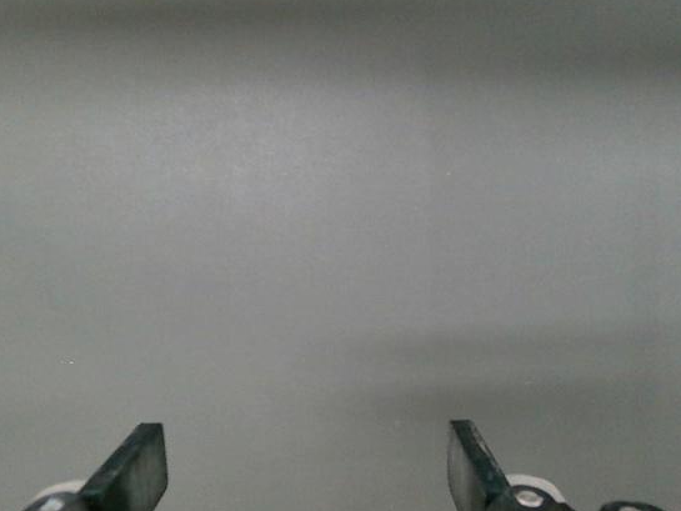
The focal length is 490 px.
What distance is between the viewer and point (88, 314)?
56.5cm

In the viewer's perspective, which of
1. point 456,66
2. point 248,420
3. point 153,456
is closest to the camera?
point 153,456

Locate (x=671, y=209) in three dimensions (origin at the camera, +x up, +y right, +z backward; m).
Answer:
(0.052, 0.371, -0.542)

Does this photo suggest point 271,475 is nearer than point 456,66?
No

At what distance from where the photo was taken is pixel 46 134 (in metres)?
0.55

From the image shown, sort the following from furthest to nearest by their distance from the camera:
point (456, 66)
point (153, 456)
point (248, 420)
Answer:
1. point (248, 420)
2. point (456, 66)
3. point (153, 456)

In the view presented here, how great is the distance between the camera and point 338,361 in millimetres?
562

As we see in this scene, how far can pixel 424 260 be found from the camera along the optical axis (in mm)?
552

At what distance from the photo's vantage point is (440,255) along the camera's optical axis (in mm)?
551

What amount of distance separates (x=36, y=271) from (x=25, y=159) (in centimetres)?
13.0

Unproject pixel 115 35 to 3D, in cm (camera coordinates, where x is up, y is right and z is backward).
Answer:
(24.5, -25.0, -54.1)

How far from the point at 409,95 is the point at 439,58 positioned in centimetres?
5.1

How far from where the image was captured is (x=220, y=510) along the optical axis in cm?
58.0

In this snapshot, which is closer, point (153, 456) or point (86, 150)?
point (153, 456)

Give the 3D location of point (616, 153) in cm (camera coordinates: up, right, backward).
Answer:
(11.4, 30.6, -53.8)

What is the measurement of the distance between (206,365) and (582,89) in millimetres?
527

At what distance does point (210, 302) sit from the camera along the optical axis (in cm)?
56.1

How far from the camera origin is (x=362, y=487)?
574mm

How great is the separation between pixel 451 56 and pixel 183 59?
297 mm

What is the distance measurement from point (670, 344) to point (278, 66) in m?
0.55

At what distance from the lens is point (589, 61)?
532 millimetres

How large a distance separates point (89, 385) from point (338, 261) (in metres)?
0.33
